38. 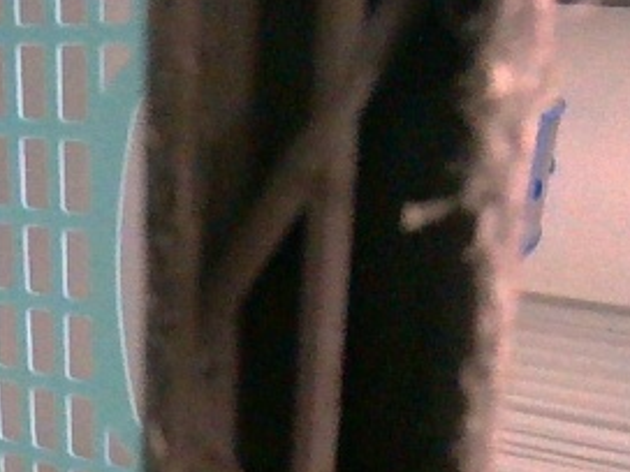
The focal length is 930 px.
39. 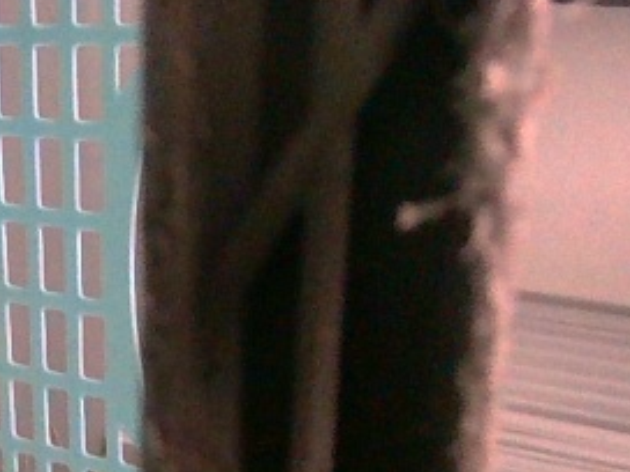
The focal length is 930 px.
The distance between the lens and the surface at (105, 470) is 0.278 m.
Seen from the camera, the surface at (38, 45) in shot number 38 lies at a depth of 0.260 m.
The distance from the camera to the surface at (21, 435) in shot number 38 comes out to 0.290 m.
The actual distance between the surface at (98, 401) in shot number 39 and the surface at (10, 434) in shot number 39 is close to 0.042 m.
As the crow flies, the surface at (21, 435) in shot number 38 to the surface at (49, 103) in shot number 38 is 0.109 m.
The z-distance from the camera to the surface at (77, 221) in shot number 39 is 0.268 m.
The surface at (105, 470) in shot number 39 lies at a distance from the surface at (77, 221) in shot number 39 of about 0.079 m.
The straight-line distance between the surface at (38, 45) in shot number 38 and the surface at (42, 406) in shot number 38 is 0.110 m.
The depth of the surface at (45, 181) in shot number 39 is 0.271 m.
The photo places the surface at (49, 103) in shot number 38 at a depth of 0.264 m.
